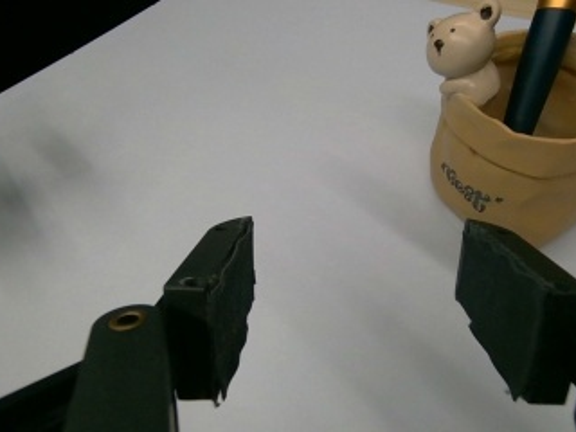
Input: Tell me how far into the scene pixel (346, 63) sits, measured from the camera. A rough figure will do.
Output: About 33 cm from the camera.
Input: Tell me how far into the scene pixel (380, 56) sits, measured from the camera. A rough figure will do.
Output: About 32 cm from the camera.
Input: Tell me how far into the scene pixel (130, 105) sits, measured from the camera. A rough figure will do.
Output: About 39 cm from the camera.
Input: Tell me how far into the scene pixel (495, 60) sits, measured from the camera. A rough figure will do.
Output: About 18 cm from the camera.
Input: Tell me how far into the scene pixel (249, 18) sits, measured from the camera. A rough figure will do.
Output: About 43 cm from the camera.
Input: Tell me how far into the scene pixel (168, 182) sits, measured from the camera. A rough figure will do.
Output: About 30 cm from the camera.
